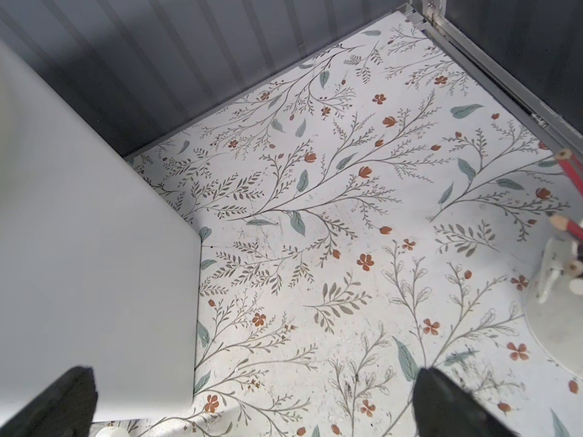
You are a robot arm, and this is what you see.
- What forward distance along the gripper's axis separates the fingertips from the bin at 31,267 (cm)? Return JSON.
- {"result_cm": 10.3}
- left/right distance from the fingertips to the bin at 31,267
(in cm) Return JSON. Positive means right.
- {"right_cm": -13.5}
